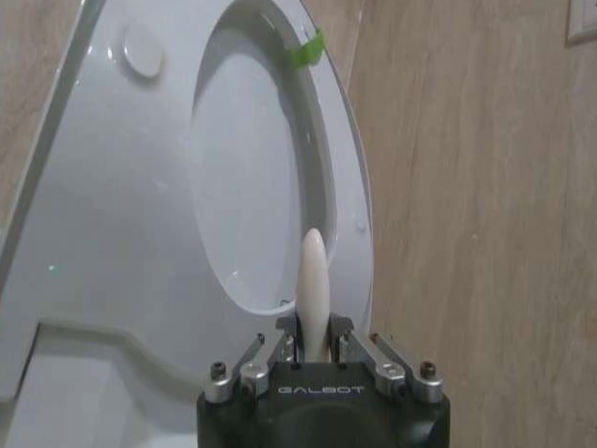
[INFO] range offset point x=474, y=122 behind point x=267, y=256: 294 millimetres.
[INFO] range offset point x=441, y=320 behind point x=192, y=61: 364 millimetres.
[INFO] range offset point x=242, y=221 behind point x=57, y=176: 188 millimetres.
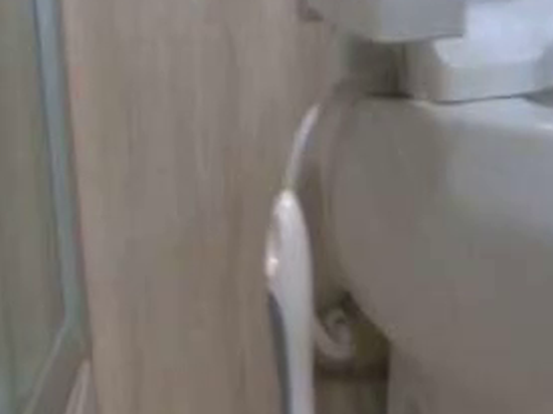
[INFO] range offset point x=451, y=396 behind point x=431, y=75: 140 millimetres.
[INFO] range offset point x=316, y=31 behind point x=356, y=167: 214 millimetres.
